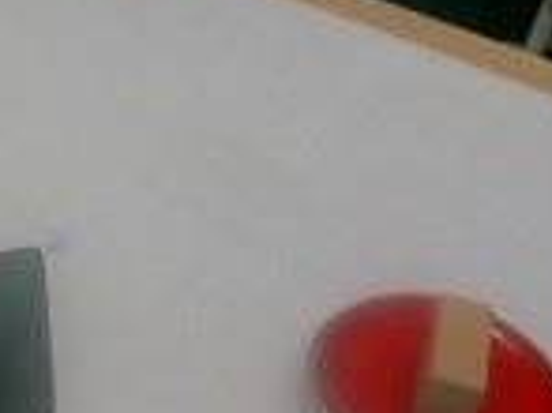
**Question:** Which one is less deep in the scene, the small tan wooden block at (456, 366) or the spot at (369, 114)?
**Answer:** the small tan wooden block at (456, 366)

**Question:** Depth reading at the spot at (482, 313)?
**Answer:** 228 mm

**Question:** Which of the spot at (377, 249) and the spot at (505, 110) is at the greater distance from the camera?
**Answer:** the spot at (505, 110)

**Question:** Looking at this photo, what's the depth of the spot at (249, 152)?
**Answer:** 350 mm

